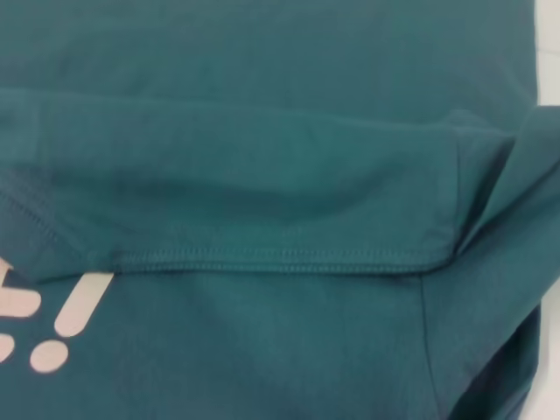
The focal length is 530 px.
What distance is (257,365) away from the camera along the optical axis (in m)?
0.22

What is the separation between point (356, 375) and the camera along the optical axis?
0.707 ft

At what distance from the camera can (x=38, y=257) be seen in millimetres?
236

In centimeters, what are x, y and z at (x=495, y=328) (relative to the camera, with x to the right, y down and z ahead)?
(8.6, 4.8, 22.0)

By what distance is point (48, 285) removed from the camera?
0.761 feet

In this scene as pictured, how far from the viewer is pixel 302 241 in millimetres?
246

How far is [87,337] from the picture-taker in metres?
0.22

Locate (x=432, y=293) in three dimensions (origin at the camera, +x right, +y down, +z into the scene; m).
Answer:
(0.065, 0.036, 0.235)

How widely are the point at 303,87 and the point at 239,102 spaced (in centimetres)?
3.8

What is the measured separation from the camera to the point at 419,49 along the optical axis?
0.32 meters

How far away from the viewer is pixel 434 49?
0.32m

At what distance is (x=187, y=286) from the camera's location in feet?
0.77

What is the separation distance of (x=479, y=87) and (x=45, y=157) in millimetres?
235

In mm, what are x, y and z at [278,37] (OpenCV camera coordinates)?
(-4, -106, 322)

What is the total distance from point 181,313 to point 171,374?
2.6cm

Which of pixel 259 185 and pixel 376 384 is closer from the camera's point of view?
pixel 376 384

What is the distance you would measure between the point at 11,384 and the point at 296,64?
0.709ft

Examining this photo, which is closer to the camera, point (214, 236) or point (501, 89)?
point (214, 236)

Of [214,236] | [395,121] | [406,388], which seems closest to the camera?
[406,388]

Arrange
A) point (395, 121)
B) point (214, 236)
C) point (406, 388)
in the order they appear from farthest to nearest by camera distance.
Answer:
point (395, 121) > point (214, 236) > point (406, 388)

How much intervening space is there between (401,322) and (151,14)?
237 mm

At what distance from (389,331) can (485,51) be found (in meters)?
0.19

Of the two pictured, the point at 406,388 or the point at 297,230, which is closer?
the point at 406,388
